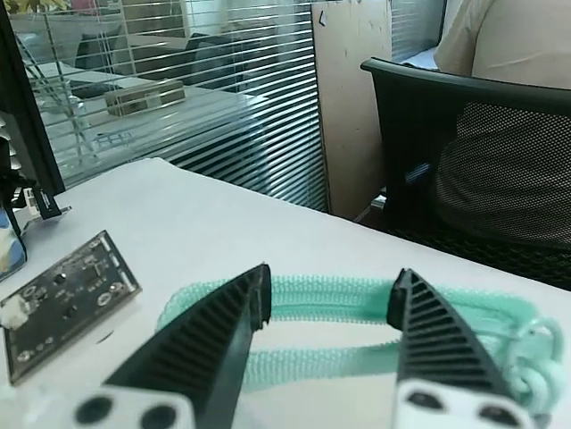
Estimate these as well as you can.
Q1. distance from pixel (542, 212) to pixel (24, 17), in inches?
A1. Straight line: 36.7 in.

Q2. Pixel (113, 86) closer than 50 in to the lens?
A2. yep

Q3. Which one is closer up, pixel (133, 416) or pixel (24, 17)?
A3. Pixel (133, 416) is closer.

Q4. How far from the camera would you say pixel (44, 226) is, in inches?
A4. The camera is 23.0 in from pixel (44, 226).

